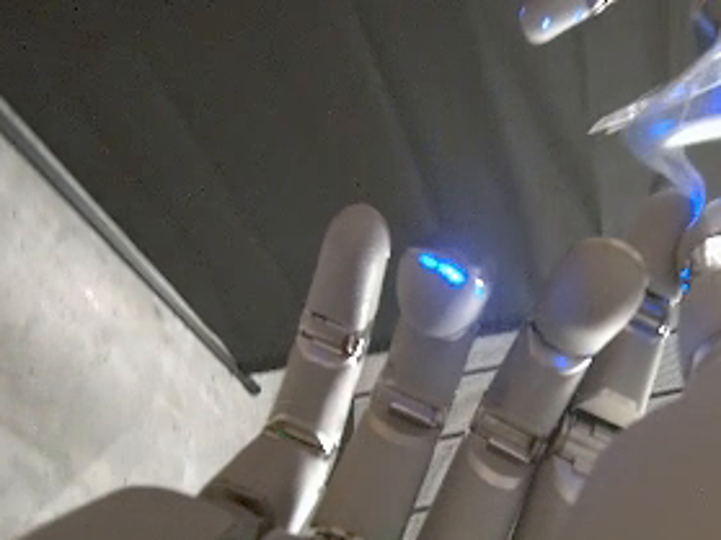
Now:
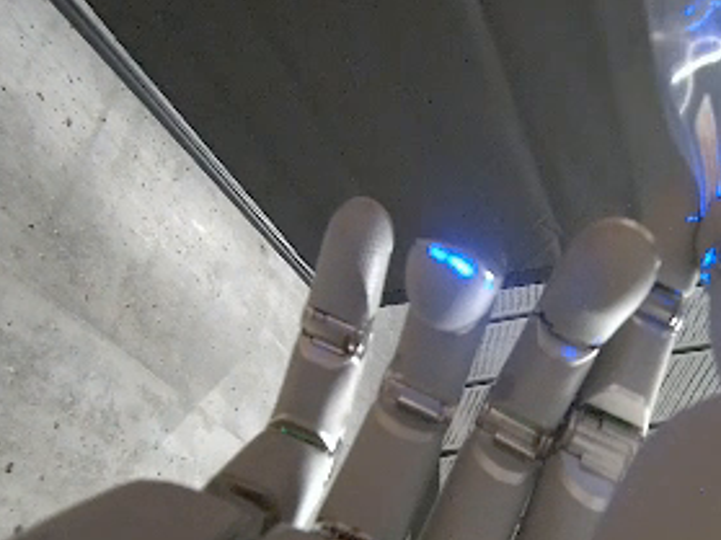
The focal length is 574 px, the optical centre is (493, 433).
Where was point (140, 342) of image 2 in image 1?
[13, 409]
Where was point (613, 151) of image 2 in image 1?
[511, 217]
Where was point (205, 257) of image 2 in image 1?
[92, 321]
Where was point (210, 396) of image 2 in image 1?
[94, 467]
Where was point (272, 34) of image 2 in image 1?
[171, 98]
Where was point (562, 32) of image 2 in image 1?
[458, 108]
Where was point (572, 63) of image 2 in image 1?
[469, 137]
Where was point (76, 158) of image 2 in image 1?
out of view
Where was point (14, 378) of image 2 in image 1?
out of view
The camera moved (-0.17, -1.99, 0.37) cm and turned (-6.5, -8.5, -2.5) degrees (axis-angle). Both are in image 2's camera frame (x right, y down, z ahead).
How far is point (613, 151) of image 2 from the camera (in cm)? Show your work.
In image 1: (511, 217)
Lens distortion: small, but non-square pixels can throw off triangulation
Estimated depth ≈ 66.4 cm
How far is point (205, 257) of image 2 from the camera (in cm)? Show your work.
In image 1: (92, 321)
Lens distortion: small, but non-square pixels can throw off triangulation
Estimated depth ≈ 84.8 cm
